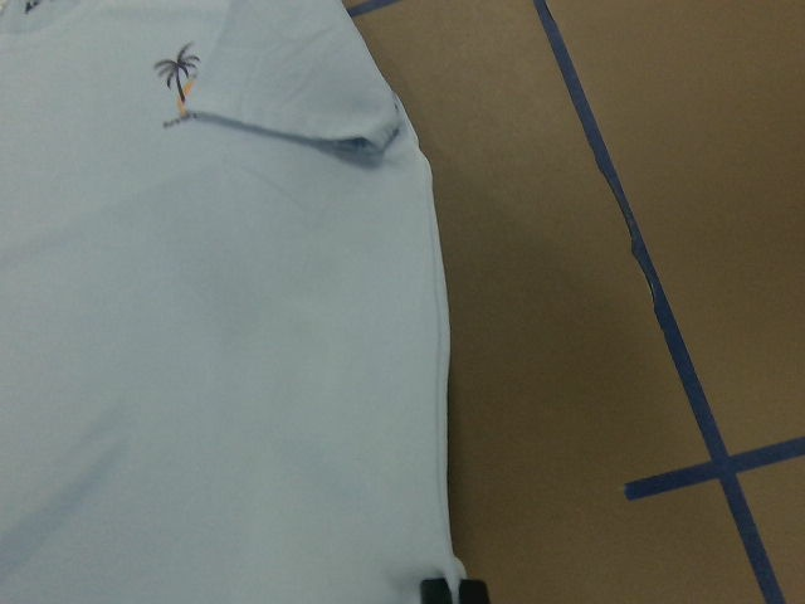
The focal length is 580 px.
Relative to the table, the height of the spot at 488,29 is 0 mm.
